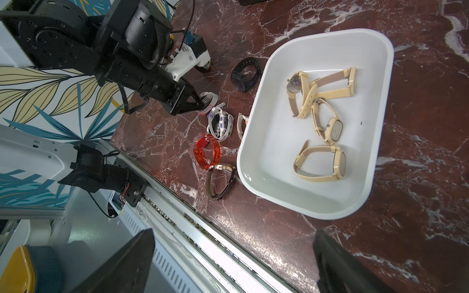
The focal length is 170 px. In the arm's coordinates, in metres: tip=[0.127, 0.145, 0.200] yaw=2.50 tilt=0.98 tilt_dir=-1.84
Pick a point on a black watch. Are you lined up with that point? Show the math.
Black watch: at (243, 83)
Where the gripper would land if lowered straight down: (291, 229)
Gap right in the image ≈ -0.055 m
Gap up in the image ≈ 0.257 m
Image right, in the arm's axes = (cos(yaw), sin(yaw)) = (cos(2.50), sin(2.50)) = (-0.801, 0.598)
Image up, in the arm's axes = (-sin(yaw), cos(yaw)) = (-0.598, -0.801)
Move = gap right × image right + gap up × image up = -0.055 × (-0.801, 0.598) + 0.257 × (-0.598, -0.801) = (-0.110, -0.239) m
Target = tip + move = (0.127, 0.145) + (-0.110, -0.239) = (0.017, -0.094) m
Distance to move = √((-0.110)² + (-0.239)²) = 0.263 m
Lined up (within 0.02 m)? 0.263 ≥ 0.02, so no
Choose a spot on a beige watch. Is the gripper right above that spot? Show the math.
Beige watch: at (339, 156)
Where the gripper would land if lowered straight down: (291, 229)
Gap right in the image ≈ 0.081 m
Gap up in the image ≈ 0.085 m
Image right, in the arm's axes = (cos(yaw), sin(yaw)) = (cos(2.50), sin(2.50)) = (-0.801, 0.598)
Image up, in the arm's axes = (-sin(yaw), cos(yaw)) = (-0.598, -0.801)
Move = gap right × image right + gap up × image up = 0.081 × (-0.801, 0.598) + 0.085 × (-0.598, -0.801) = (-0.116, -0.020) m
Target = tip + move = (0.127, 0.145) + (-0.116, -0.020) = (0.011, 0.125) m
Distance to move = √((-0.116)² + (-0.020)²) = 0.118 m
Lined up (within 0.02 m)? 0.118 ≥ 0.02, so no
